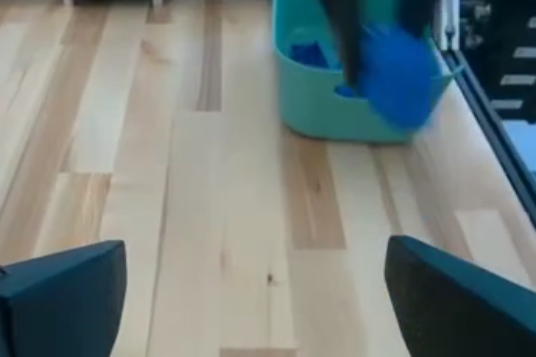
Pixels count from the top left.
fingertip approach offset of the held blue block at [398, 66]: 0.167m
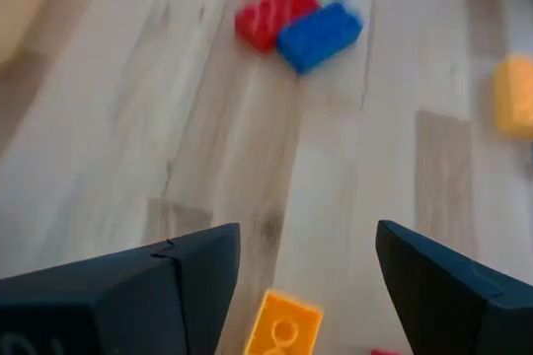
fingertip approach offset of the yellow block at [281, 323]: 0.029m
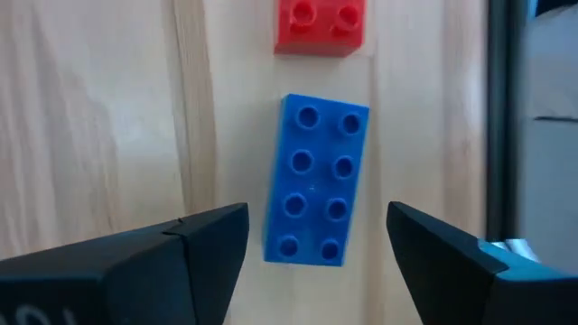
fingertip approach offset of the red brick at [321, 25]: 0.015m
